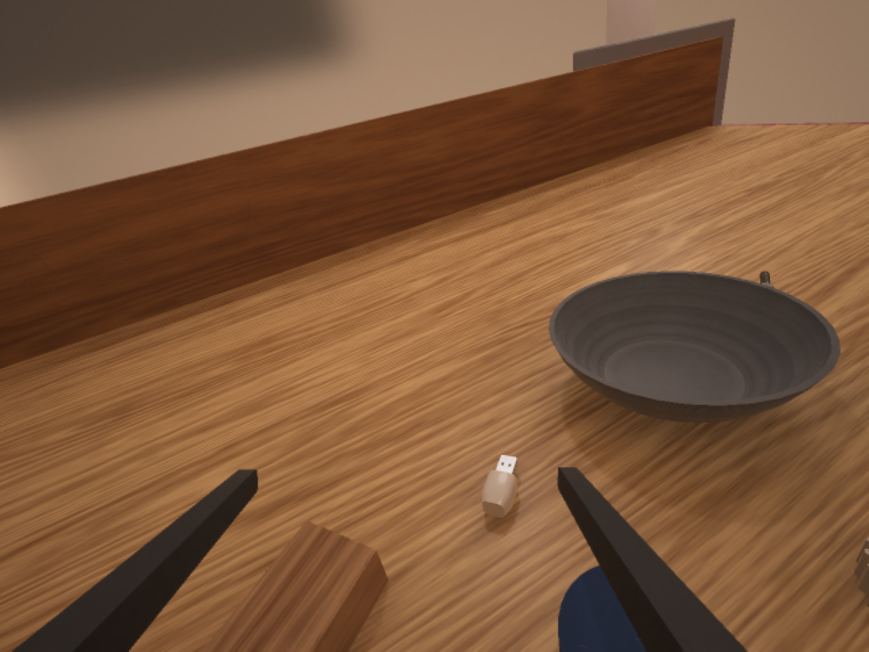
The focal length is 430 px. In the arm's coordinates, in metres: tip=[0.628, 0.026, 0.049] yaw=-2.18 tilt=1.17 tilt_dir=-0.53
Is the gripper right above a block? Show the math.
Block: pixel (307, 598)
Going straight down, the gripper lands at: (446, 604)
Gap right in the picture: about -0.048 m
Gap up in the picture: about -0.006 m
Picture right, in the arm's axes = (cos(yaw), sin(yaw)) = (cos(-2.18), sin(-2.18)) = (-0.572, -0.820)
Picture up, in the arm's axes = (-sin(yaw), cos(yaw)) = (0.820, -0.572)
Move = gap right * picture right + gap up * picture up = -0.048 * (-0.572, -0.820) + (-0.006) * (0.820, -0.572) = (0.023, 0.043) m
Goal = tip + move = (0.628, 0.026) + (0.023, 0.043) = (0.651, 0.069) m
Distance to move = sqrt(0.023^2 + 0.043^2) = 0.049 m
Lined up (within 0.02 m)? 0.049 >= 0.02, so no
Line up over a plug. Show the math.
Plug: pixel (500, 488)
Going straight down, the gripper lands at: (446, 604)
Gap right in the picture: about 0.027 m
Gap up in the picture: about 0.041 m
Picture right, in the arm's axes = (cos(yaw), sin(yaw)) = (cos(-2.18), sin(-2.18)) = (-0.572, -0.820)
Picture up, in the arm's axes = (-sin(yaw), cos(yaw)) = (0.820, -0.572)
Move = gap right * picture right + gap up * picture up = 0.027 * (-0.572, -0.820) + 0.041 * (0.820, -0.572) = (0.018, -0.046) m
Goal = tip + move = (0.628, 0.026) + (0.018, -0.046) = (0.646, -0.020) m
Distance to move = sqrt(0.018^2 + (-0.046)^2) = 0.049 m
Lined up to begin with (within 0.02 m)? 0.049 >= 0.02, so no
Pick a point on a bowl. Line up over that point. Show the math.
Bowl: pixel (693, 344)
Going straight down, the gripper lands at: (446, 604)
Gap right in the picture: about 0.161 m
Gap up in the picture: about 0.139 m
Picture right, in the arm's axes = (cos(yaw), sin(yaw)) = (cos(-2.18), sin(-2.18)) = (-0.572, -0.820)
Picture up, in the arm's axes = (-sin(yaw), cos(yaw)) = (0.820, -0.572)
Move = gap right * picture right + gap up * picture up = 0.161 * (-0.572, -0.820) + 0.139 * (0.820, -0.572) = (0.022, -0.212) m
Goal = tip + move = (0.628, 0.026) + (0.022, -0.212) = (0.650, -0.186) m
Distance to move = sqrt(0.022^2 + (-0.212)^2) = 0.213 m
Lined up to begin with (within 0.02 m)? 0.213 >= 0.02, so no
